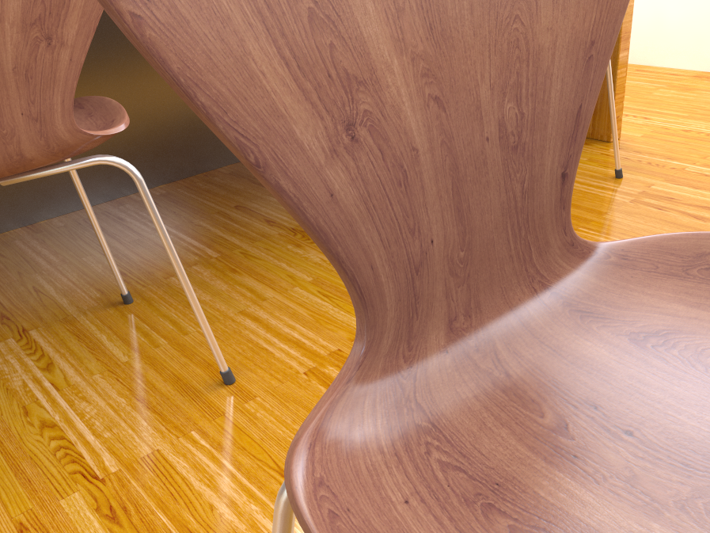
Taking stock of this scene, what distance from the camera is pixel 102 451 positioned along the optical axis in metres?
0.93

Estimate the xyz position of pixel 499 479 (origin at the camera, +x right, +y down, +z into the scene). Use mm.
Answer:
(68, 100, 327)

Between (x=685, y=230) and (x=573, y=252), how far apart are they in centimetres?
108

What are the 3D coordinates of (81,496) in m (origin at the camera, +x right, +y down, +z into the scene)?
(-0.34, 0.28, 0.86)

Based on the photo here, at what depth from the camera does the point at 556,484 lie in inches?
12.8

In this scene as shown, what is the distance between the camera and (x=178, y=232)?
1596 mm

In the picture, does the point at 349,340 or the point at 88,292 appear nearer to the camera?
the point at 349,340

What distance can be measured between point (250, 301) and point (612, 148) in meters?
1.15

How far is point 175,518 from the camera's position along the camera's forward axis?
82 cm

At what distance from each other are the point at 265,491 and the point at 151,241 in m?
0.86

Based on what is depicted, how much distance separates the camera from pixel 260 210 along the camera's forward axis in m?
1.68

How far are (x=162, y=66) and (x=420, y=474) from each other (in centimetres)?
21

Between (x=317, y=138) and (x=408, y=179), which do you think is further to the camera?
(x=408, y=179)

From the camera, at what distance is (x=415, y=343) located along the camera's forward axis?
39cm

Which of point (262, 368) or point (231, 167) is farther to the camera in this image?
point (231, 167)

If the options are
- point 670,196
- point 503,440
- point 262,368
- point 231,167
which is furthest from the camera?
point 231,167

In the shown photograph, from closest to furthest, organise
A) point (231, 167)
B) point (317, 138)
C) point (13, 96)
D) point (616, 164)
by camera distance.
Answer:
1. point (317, 138)
2. point (13, 96)
3. point (616, 164)
4. point (231, 167)

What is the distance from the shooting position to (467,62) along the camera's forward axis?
1.27 ft

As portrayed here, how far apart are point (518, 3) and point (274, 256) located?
3.54ft

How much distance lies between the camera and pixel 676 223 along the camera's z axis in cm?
144

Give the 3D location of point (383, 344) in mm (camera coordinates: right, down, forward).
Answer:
(15, 41, 371)

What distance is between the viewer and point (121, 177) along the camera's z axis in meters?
1.82

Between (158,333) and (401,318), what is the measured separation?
903 mm
